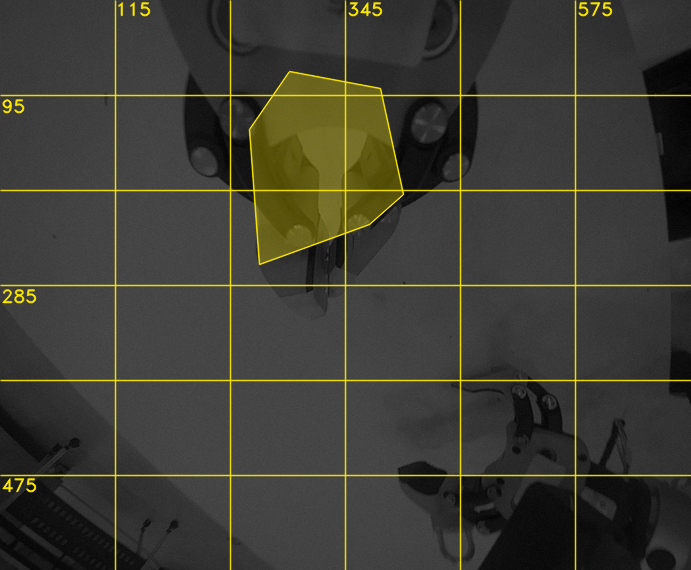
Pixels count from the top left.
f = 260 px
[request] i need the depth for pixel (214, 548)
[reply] Pixel (214, 548) appears at a camera distance of 7.5 ft.
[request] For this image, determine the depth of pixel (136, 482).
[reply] The range from the camera to pixel (136, 482) is 6.1 ft.
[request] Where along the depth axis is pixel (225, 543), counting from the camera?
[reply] In this image, the depth of pixel (225, 543) is roughly 7.1 ft.
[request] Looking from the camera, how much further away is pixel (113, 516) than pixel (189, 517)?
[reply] The difference in camera distance, pixel (113, 516) minus pixel (189, 517), is 1.1 ft.
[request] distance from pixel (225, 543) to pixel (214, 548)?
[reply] As the crow flies, pixel (225, 543) to pixel (214, 548) is 0.9 ft.
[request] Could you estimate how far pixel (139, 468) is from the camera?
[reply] The range from the camera to pixel (139, 468) is 5.7 ft.
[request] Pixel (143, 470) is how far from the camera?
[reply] The distance between the camera and pixel (143, 470) comes out to 5.7 ft.
